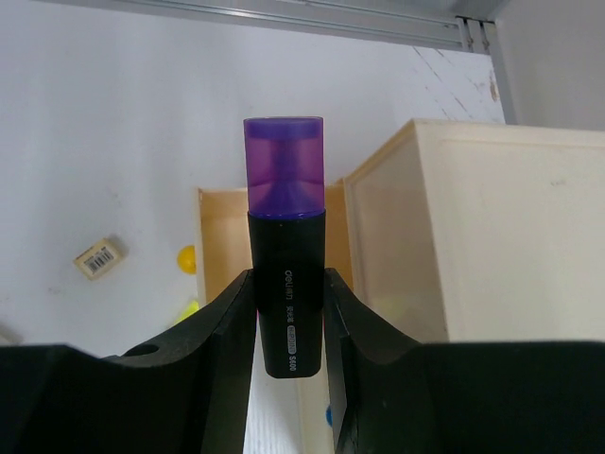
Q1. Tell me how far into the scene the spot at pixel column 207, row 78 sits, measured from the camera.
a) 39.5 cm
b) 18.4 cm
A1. a) 39.5 cm

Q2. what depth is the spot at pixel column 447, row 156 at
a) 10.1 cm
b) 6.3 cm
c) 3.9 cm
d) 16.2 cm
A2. d) 16.2 cm

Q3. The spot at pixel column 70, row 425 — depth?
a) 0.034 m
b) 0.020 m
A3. a) 0.034 m

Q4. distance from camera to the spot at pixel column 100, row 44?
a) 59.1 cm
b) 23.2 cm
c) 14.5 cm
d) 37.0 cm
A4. d) 37.0 cm

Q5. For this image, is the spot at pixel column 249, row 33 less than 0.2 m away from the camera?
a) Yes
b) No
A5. b) No

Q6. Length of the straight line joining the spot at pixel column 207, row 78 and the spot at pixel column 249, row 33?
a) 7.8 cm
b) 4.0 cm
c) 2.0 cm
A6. a) 7.8 cm

